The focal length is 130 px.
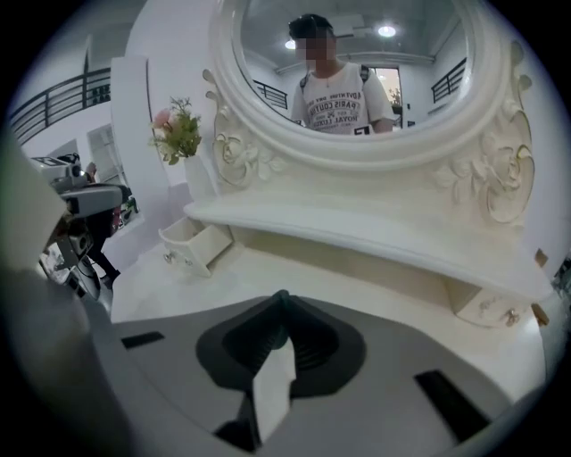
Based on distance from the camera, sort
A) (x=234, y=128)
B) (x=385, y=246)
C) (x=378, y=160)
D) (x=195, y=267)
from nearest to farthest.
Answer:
1. (x=385, y=246)
2. (x=378, y=160)
3. (x=195, y=267)
4. (x=234, y=128)

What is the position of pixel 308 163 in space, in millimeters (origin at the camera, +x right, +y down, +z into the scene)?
(35, -109, 210)

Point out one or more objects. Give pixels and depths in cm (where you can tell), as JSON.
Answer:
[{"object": "open drawer", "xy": [192, 242], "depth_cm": 18.5}, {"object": "oval mirror", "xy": [357, 63]}]

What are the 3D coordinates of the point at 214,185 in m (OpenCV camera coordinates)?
(-0.226, -0.138, 0.381)

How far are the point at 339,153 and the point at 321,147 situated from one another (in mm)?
29

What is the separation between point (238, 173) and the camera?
297mm

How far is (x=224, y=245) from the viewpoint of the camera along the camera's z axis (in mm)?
259

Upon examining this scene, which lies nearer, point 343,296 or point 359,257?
point 343,296

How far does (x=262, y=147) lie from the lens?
0.240 metres

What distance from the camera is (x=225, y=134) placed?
0.263m

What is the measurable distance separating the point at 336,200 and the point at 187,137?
1.290 feet

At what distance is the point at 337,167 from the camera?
0.186 metres

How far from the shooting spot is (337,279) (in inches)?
7.34

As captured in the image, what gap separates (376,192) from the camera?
0.176m

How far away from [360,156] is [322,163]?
58 millimetres

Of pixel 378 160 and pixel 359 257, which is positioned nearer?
pixel 378 160

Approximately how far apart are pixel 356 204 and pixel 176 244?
0.291m

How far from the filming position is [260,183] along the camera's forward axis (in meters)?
0.288
